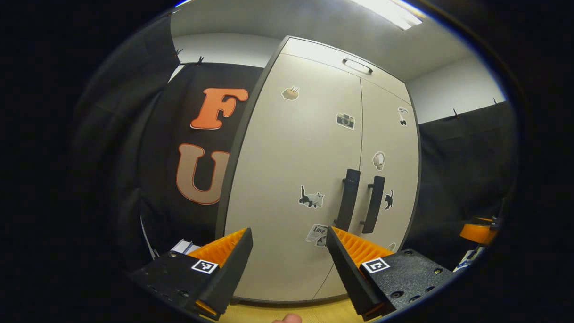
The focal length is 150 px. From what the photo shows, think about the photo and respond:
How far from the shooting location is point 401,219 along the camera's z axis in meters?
0.316

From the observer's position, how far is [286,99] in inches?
12.45

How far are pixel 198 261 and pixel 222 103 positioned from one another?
835 mm

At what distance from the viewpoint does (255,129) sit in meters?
0.297

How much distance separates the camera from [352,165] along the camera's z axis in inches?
12.33

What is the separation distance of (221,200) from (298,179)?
16.2 cm

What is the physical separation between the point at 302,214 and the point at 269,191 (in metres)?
0.087

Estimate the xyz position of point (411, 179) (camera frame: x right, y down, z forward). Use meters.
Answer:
(0.368, 0.063, 0.332)

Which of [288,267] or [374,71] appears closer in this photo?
[288,267]

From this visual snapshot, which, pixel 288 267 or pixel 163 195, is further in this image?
pixel 163 195

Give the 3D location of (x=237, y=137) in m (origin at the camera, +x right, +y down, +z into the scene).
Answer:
(-0.100, -0.054, 0.292)

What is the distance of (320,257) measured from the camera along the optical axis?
0.929 ft

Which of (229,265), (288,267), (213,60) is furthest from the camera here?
(213,60)

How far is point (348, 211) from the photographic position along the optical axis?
26.8 centimetres

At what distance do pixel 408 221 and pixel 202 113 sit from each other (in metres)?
1.032

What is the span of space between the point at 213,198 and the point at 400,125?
85.7 centimetres

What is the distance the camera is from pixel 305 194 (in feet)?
0.963

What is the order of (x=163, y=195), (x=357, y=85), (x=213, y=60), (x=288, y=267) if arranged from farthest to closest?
(x=213, y=60) > (x=163, y=195) > (x=357, y=85) > (x=288, y=267)

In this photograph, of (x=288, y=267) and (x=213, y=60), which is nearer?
(x=288, y=267)

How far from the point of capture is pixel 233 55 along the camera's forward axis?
2.622 feet

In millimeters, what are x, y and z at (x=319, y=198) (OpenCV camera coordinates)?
(66, 87, 296)

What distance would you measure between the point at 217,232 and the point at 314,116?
0.355 m

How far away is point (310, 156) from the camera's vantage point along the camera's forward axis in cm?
30.4
